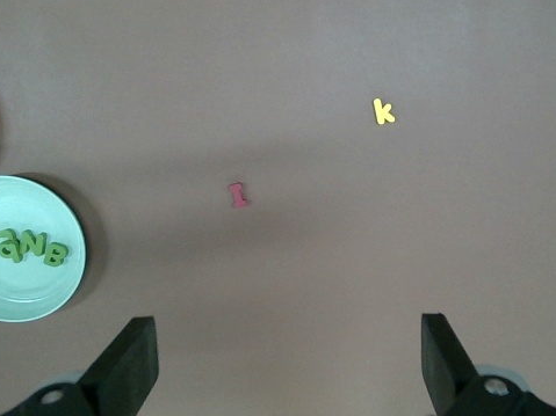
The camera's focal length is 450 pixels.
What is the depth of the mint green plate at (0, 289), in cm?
61.1
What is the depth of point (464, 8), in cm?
56.5
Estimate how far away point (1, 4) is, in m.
0.560
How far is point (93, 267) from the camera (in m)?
0.611
